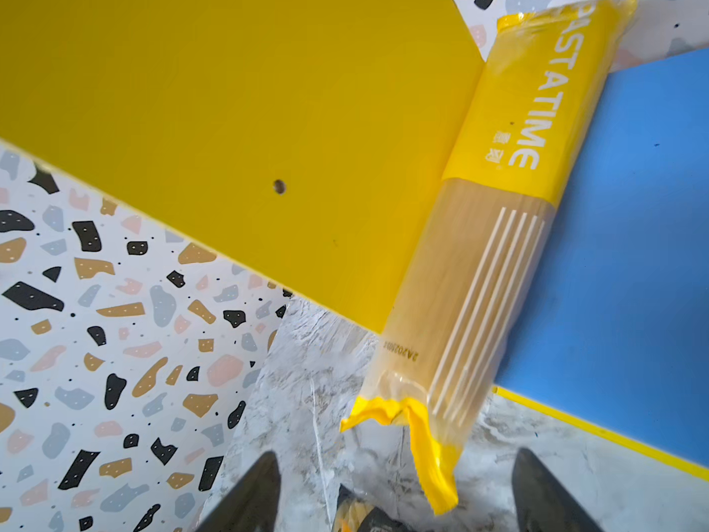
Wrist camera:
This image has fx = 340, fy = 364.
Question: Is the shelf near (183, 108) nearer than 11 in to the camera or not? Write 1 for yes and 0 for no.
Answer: 1

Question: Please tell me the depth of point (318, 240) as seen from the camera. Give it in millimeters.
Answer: 170 mm

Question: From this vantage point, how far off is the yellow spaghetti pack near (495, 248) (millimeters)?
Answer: 169 mm

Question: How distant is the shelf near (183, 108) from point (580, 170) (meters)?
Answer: 0.204 m

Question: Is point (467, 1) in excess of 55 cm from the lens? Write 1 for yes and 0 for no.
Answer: 0

